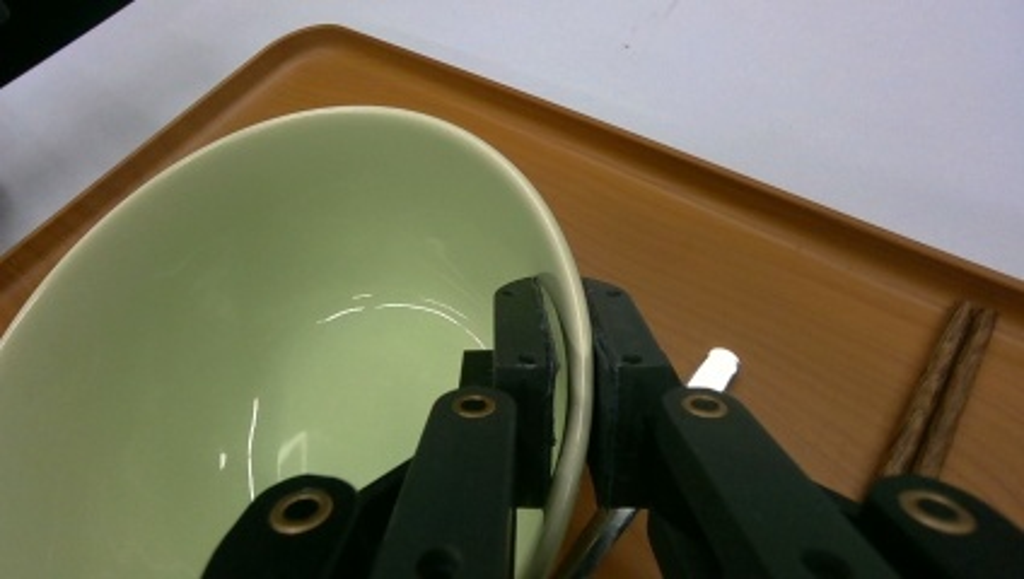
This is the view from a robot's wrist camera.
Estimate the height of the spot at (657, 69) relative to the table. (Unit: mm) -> 0 millimeters.
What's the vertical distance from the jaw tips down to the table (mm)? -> 56 millimeters.
